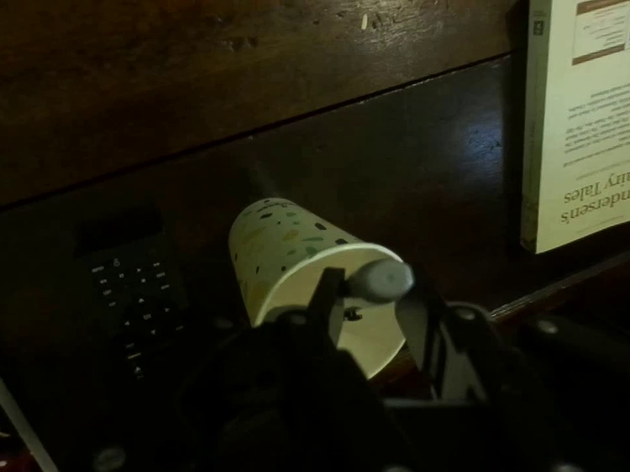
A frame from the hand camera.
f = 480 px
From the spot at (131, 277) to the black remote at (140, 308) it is 0.022 m.
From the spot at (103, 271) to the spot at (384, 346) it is 0.164 m.
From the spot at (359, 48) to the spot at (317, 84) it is 0.035 m.
